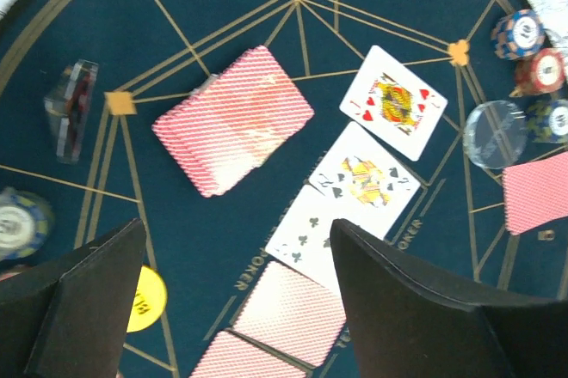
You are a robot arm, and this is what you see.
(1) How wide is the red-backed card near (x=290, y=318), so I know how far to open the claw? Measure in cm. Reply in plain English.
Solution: The width across the red-backed card near (x=290, y=318) works out to 6.3 centimetres.
